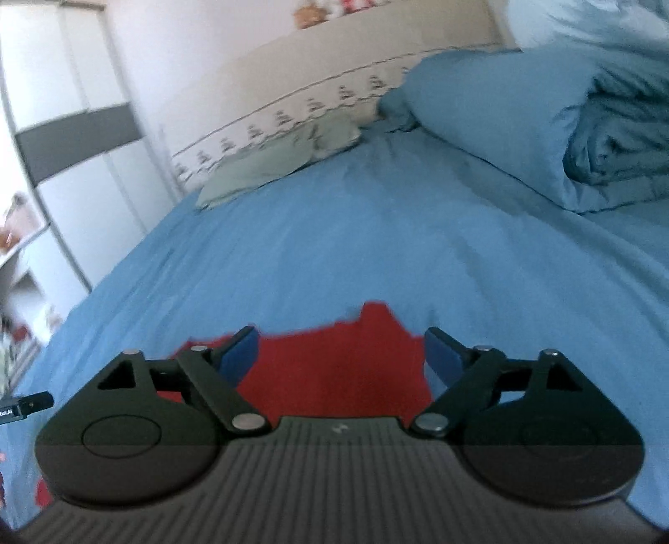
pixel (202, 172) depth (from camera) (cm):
143.4
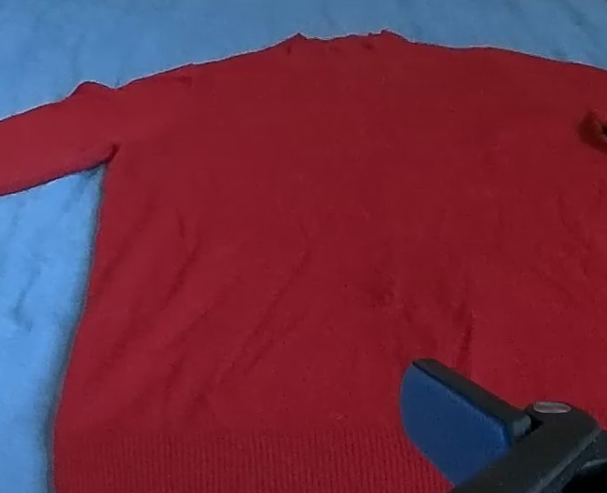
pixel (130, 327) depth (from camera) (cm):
43.9
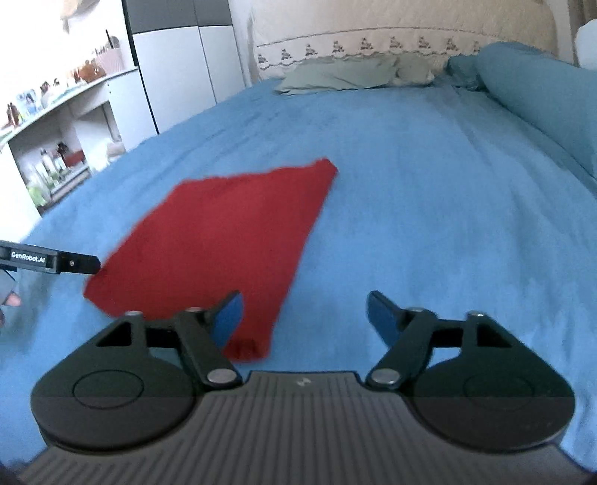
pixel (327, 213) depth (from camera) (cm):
31.9
